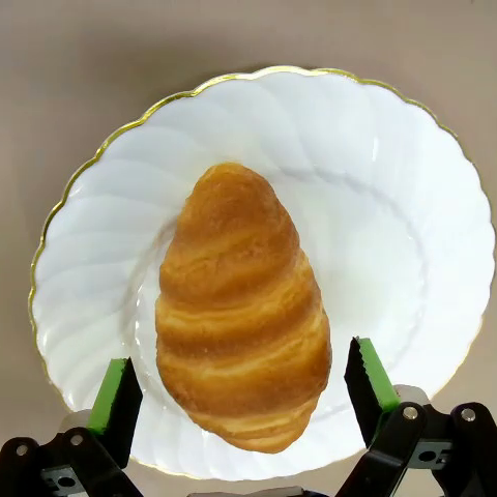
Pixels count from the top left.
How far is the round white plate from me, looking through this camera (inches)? 5.7
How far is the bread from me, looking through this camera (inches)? 4.6
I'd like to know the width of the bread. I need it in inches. 2.4
